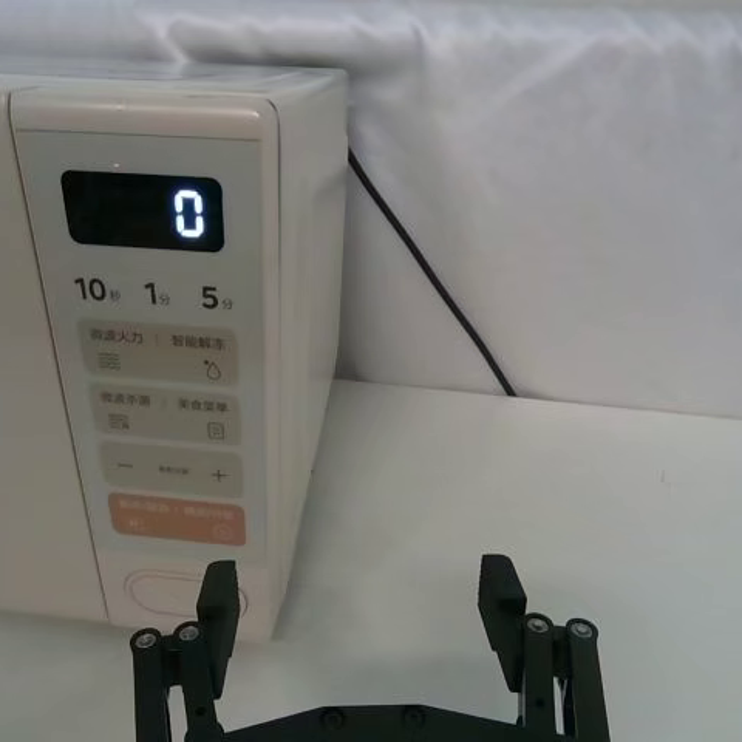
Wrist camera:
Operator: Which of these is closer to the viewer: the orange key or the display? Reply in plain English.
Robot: Checking the orange key against the display, the one with less depth is the display.
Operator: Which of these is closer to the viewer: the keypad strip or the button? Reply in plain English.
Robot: Checking the keypad strip against the button, the one with less depth is the keypad strip.
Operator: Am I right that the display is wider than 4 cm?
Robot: no
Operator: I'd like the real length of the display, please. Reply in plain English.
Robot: The longest measurement of the display is around 5.2 cm.
